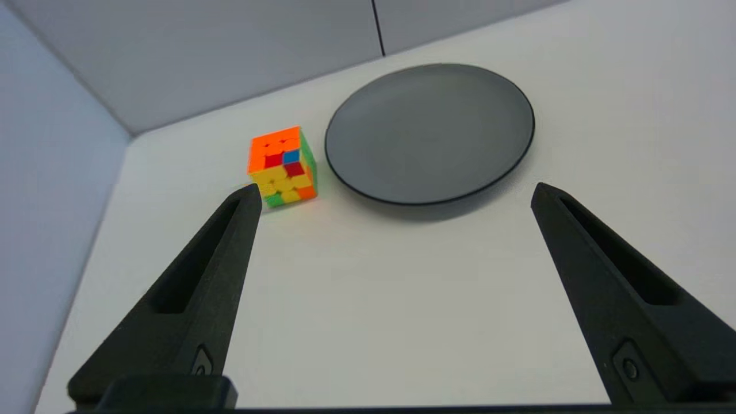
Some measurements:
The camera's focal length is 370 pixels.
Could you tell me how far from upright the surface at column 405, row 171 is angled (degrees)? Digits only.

87

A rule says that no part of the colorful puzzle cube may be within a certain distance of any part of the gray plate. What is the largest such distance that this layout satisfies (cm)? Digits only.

1.4

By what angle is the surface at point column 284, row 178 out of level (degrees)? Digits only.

90

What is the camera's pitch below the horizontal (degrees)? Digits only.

49

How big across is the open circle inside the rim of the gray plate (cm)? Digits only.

20.4

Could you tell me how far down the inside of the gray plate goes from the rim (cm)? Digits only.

1.4

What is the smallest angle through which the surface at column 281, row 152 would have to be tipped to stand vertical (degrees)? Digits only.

89

